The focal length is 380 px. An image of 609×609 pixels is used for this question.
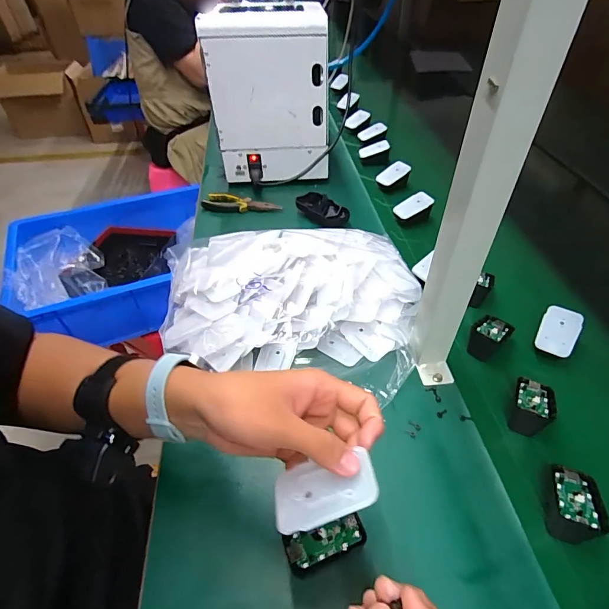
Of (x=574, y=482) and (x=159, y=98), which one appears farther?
(x=159, y=98)

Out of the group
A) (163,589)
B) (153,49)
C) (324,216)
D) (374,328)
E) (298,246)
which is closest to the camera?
(163,589)

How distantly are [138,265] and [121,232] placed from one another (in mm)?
93

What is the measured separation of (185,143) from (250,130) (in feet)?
2.433

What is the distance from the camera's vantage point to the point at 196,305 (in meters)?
0.510

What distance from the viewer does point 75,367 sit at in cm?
36.6

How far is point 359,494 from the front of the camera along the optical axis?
0.227m

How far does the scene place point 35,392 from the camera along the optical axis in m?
0.354

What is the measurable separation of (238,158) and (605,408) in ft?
2.481

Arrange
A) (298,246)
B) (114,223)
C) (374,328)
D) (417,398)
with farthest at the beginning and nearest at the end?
(114,223) → (298,246) → (374,328) → (417,398)

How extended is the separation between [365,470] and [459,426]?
0.721 ft

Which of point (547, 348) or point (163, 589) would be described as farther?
point (547, 348)

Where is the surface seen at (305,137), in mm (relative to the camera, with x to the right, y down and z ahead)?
(6, -320, 786)

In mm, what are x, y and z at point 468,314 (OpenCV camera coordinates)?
(247, 18, 562)

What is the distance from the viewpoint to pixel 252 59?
2.327 ft

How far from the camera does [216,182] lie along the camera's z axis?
2.929 feet

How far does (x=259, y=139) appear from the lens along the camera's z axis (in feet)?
2.595

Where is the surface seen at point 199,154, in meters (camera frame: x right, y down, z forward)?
(-0.363, -0.514, 1.422)

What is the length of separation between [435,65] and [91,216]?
137.9 cm

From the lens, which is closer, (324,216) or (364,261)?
(364,261)

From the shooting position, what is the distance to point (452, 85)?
1629 millimetres

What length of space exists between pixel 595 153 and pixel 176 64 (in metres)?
1.253

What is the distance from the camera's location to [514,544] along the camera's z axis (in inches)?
12.66
